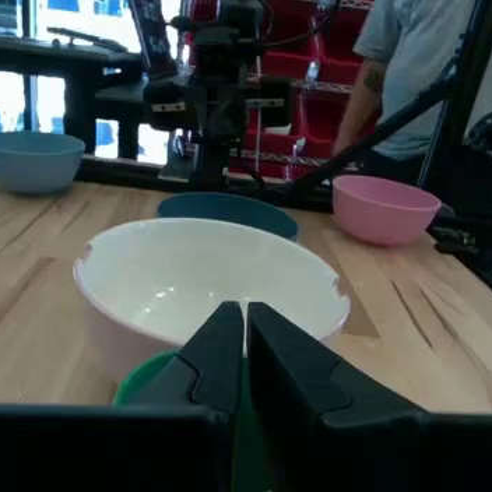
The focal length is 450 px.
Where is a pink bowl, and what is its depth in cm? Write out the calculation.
Position in the image: (383, 210)
Opposite edges: (333, 201), (430, 223)
Size in pixels = √((430 − 333)² + (223 − 201)²) = 99 px
Physical size ≈ 13.1 cm
Distance from the camera = focal length × physical size / size in pixels = 450 × 13.1 / 99 = 59.5 cm
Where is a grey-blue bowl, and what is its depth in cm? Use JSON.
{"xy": [30, 158], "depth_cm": 60.8}
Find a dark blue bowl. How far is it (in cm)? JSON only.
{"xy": [228, 207], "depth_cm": 57.9}
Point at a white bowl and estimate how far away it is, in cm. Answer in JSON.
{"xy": [162, 267], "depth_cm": 37.3}
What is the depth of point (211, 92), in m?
0.56
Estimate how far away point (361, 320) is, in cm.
45.2
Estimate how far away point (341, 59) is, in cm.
205.4
